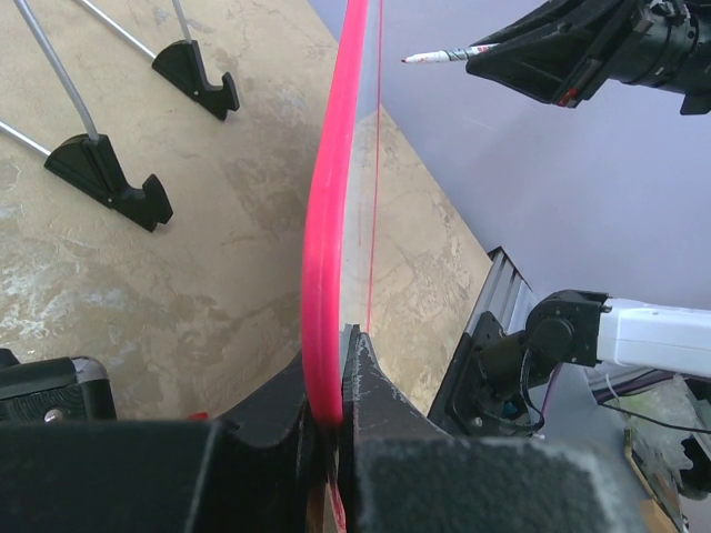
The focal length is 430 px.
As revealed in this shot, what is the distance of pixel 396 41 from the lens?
66.7 centimetres

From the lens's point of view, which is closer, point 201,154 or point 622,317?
point 201,154

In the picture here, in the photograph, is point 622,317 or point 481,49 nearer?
point 481,49

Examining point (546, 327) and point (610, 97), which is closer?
point (546, 327)

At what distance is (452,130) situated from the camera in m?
0.69

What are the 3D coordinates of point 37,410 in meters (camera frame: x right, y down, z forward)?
(-0.118, 0.051, 0.155)

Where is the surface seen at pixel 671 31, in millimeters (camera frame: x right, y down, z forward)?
(231, -178, 320)

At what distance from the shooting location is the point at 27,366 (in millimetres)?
162

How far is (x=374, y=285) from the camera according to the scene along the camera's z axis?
45.1 cm

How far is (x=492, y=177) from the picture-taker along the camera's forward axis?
2.303ft

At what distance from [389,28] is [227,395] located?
60.8 cm

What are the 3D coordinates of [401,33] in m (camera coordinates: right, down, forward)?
(0.060, -0.363, 0.660)

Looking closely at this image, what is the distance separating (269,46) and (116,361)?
1.387ft

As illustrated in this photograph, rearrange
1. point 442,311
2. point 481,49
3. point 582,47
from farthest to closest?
1. point 442,311
2. point 481,49
3. point 582,47

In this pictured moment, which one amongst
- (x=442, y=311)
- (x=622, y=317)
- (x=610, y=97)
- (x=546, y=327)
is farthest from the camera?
(x=610, y=97)

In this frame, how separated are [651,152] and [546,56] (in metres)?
0.36

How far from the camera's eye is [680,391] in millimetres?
777

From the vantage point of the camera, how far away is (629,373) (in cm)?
72.3

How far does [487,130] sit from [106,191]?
0.56 metres

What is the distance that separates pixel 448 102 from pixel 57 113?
543 mm

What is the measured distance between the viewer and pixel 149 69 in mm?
359

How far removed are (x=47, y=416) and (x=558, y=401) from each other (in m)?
0.64

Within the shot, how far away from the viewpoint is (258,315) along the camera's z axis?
1.071 feet
